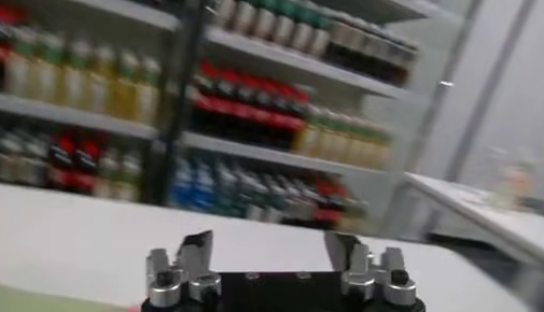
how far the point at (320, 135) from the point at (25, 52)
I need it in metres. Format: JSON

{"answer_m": 1.02}

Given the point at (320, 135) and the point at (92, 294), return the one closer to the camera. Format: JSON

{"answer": "point at (92, 294)"}

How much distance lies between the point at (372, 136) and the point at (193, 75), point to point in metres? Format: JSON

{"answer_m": 0.80}

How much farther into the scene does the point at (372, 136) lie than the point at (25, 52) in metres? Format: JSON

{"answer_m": 0.52}

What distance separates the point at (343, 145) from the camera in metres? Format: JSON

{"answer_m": 1.44}

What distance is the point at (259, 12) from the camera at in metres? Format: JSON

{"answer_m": 1.20}

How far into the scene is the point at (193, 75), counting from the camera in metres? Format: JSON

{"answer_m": 1.06}

